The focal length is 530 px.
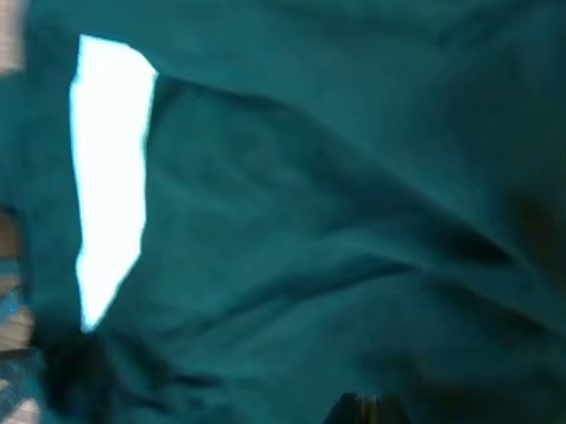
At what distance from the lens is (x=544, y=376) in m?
0.18

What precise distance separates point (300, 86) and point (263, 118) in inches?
0.86

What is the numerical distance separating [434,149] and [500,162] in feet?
0.09

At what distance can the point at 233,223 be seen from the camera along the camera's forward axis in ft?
0.72

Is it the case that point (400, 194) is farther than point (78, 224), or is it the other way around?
point (78, 224)

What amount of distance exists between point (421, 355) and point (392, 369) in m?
0.01

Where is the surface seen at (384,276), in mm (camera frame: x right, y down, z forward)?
(38, 24, 192)

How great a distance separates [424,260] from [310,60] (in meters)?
0.09

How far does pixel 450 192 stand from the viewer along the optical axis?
7.39 inches

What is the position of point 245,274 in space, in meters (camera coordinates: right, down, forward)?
(-0.014, 0.026, 0.218)

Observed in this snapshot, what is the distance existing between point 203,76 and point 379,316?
11.9 cm

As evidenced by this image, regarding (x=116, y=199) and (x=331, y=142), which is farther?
(x=116, y=199)

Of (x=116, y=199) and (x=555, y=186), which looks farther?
(x=116, y=199)

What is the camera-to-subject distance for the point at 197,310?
0.760 feet

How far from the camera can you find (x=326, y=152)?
0.20 meters

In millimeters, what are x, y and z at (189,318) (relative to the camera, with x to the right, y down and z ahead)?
(-39, 46, 234)

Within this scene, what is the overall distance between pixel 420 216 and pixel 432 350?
0.162 feet

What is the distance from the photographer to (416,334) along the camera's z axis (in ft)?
0.60

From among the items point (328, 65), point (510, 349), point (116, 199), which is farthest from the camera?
point (116, 199)

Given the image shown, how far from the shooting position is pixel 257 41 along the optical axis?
0.21 meters

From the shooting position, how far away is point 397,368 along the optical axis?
0.598 ft

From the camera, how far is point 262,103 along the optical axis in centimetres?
21.8

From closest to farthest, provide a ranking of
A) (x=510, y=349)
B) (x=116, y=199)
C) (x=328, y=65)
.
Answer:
(x=510, y=349) → (x=328, y=65) → (x=116, y=199)
